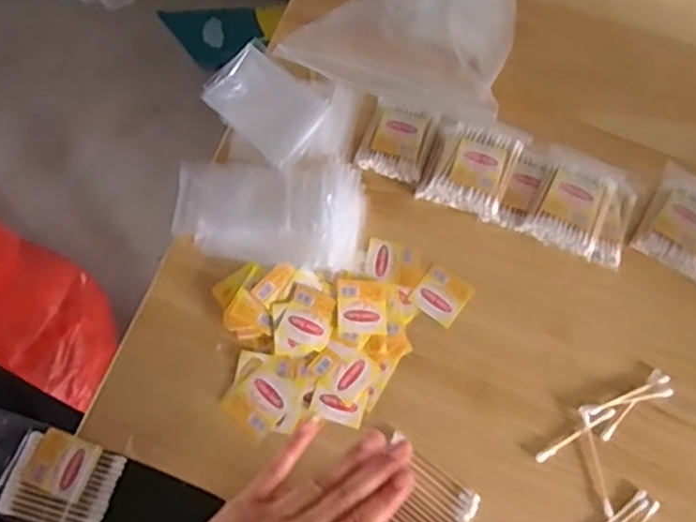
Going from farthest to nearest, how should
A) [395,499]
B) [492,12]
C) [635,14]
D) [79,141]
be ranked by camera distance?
1. [79,141]
2. [635,14]
3. [492,12]
4. [395,499]

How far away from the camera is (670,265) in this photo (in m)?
0.589

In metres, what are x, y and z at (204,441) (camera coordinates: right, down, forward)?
(-0.106, 0.131, 0.522)

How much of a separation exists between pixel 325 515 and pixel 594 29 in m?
0.529

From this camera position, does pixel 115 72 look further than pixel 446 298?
Yes

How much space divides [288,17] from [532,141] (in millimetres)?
267

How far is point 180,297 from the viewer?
0.556 metres

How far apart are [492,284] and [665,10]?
376 millimetres

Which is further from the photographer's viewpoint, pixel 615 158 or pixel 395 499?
pixel 615 158

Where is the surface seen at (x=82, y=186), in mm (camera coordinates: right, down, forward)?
(-471, -132, 1206)

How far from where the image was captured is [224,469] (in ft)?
1.694

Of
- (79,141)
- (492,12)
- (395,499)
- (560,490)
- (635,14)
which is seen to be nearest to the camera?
(395,499)

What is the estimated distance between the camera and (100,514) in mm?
498

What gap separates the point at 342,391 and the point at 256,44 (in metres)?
0.319

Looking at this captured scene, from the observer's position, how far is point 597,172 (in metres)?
0.593

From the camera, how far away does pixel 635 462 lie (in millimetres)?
539

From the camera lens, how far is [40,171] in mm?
1205

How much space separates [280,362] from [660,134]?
0.404m

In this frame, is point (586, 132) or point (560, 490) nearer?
point (560, 490)

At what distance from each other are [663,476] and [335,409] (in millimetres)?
242

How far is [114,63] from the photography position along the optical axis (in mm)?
1248

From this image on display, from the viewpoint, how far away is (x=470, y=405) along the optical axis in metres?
0.545

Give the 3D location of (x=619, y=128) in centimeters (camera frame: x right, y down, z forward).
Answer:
(24.9, -12.3, 64.8)
